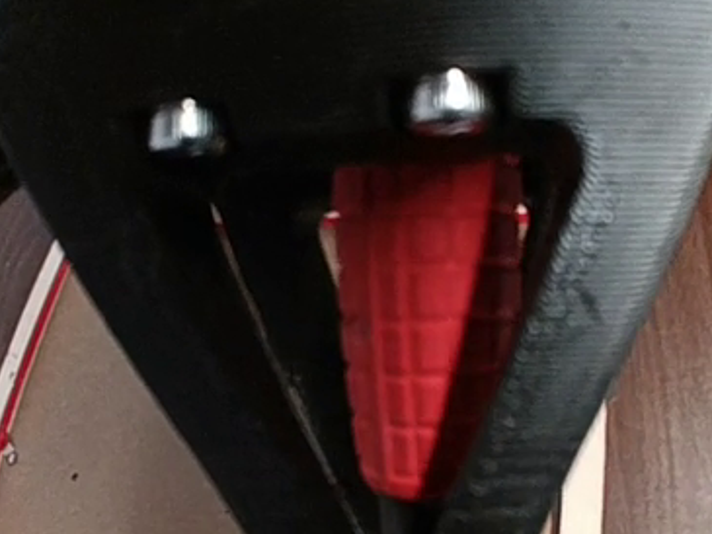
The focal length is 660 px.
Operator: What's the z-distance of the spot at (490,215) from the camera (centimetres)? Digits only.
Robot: 6.2
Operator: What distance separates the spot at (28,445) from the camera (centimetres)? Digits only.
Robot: 33.0
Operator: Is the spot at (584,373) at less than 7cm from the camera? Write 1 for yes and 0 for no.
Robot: 1
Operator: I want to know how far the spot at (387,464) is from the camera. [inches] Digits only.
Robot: 2.7
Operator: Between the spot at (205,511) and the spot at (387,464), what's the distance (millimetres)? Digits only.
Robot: 238
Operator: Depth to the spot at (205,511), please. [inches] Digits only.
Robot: 10.9
